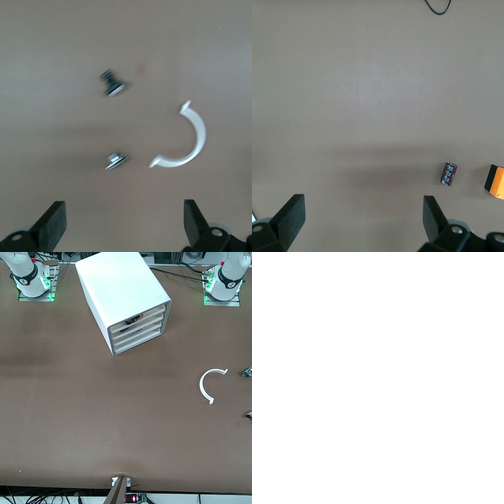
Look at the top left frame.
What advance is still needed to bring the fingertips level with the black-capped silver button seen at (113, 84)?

~39.0 cm

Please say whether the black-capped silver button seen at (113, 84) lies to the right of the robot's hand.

no

